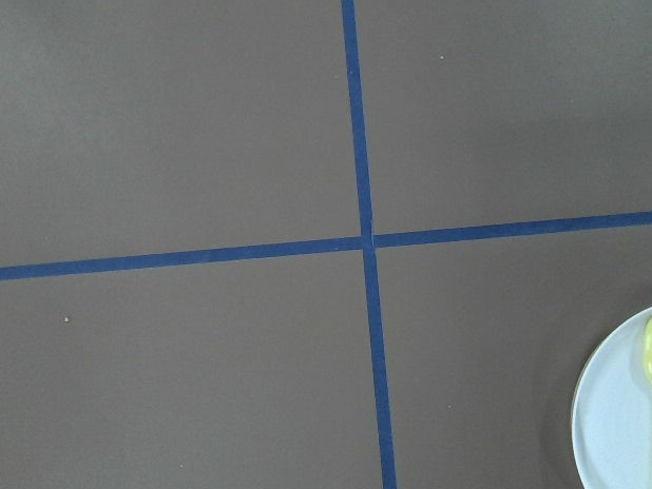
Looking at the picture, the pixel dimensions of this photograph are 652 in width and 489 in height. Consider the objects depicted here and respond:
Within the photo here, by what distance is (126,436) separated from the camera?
1.207ft

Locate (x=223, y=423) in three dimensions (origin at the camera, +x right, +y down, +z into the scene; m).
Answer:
(-0.077, 0.134, 0.366)

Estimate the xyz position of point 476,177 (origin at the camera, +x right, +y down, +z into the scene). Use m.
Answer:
(0.115, -0.051, 0.373)

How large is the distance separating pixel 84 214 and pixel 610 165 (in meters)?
0.405

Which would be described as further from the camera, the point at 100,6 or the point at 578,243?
the point at 100,6

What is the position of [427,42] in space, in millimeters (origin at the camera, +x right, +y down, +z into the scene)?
(79, -157, 381)

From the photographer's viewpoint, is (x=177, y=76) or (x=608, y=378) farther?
(x=177, y=76)

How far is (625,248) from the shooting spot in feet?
1.201

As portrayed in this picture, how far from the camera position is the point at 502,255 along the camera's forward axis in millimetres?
368

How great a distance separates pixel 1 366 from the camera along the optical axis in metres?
0.375

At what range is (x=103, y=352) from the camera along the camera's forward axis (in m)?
0.373

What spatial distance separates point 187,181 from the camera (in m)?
0.380

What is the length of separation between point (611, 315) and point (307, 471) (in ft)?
0.834

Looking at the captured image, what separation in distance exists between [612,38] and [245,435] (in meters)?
0.414

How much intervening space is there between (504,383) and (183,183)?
28.6 centimetres

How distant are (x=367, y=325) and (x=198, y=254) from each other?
0.139 meters

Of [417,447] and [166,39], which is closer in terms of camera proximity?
[417,447]

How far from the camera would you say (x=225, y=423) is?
0.366 m

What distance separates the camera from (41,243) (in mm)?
381

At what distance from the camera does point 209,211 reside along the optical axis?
0.378 meters

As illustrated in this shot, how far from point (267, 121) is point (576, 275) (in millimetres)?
262
